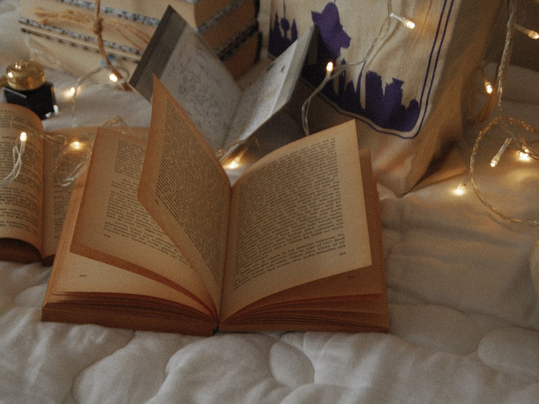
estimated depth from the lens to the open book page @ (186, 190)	58.5cm
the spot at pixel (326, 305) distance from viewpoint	56.8cm
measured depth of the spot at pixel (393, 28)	64.5cm
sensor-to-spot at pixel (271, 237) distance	60.2cm
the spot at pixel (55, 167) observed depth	68.1cm
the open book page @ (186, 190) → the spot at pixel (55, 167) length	15.7cm
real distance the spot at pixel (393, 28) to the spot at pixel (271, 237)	20.0cm
